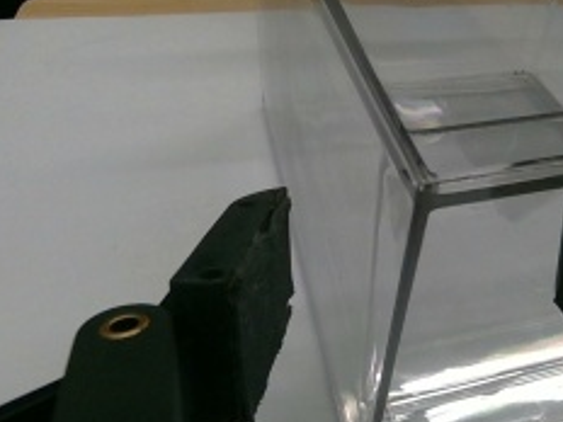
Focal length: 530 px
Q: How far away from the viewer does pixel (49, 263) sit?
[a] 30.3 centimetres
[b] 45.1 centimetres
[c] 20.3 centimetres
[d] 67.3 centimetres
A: c
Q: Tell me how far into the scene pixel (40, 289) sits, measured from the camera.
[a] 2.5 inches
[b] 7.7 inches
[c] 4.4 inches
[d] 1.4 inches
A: b
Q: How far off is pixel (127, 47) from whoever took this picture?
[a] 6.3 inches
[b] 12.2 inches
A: b
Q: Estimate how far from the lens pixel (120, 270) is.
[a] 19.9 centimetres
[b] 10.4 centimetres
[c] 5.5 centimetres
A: a
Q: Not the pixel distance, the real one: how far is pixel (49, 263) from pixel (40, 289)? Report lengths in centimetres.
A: 1.2 centimetres
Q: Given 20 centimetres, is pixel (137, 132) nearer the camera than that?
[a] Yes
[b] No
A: b
